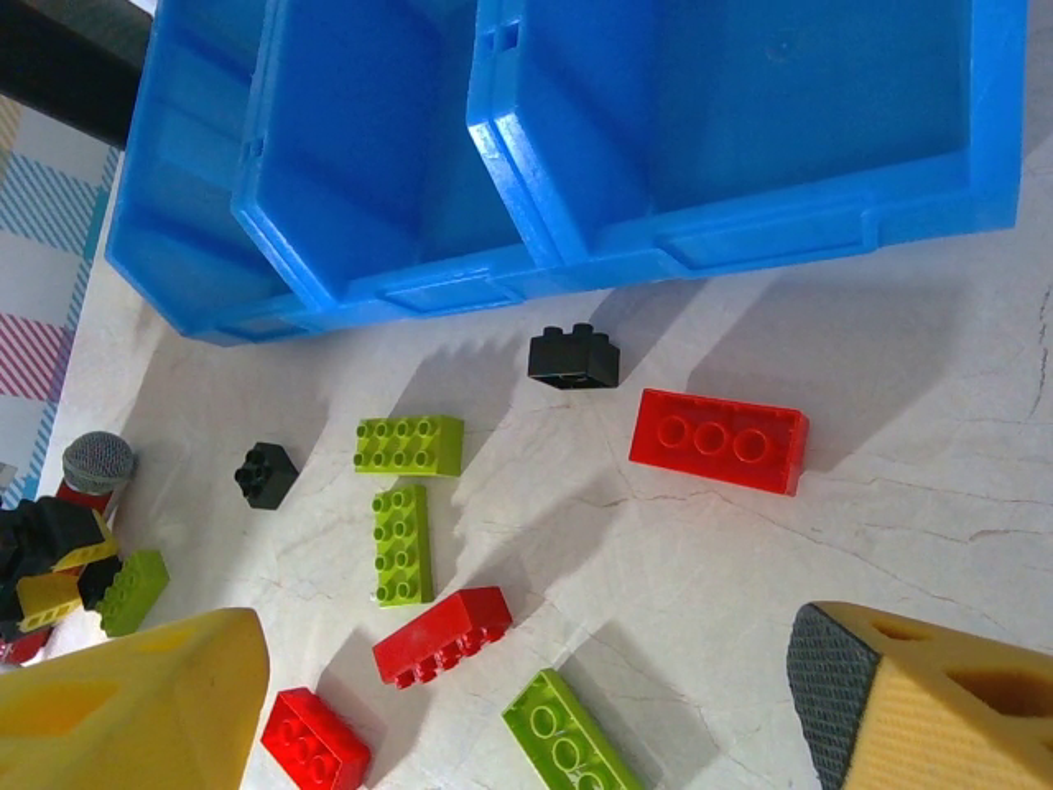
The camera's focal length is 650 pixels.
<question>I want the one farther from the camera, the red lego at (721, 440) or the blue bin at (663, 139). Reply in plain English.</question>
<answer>Between the red lego at (721, 440) and the blue bin at (663, 139), the object deeper in the scene is the blue bin.</answer>
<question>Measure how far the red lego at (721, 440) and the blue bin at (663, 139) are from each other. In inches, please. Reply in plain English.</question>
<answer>The estimated distance from the blue bin at (663, 139) to the red lego at (721, 440) is 6.1 inches.</answer>
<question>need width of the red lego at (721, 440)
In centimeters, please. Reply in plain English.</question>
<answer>From the image, the width of the red lego at (721, 440) is estimated at 3.0 centimeters.</answer>
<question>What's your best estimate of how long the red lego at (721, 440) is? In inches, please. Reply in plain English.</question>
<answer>The overall length of the red lego at (721, 440) works out to 2.5 inches.</answer>
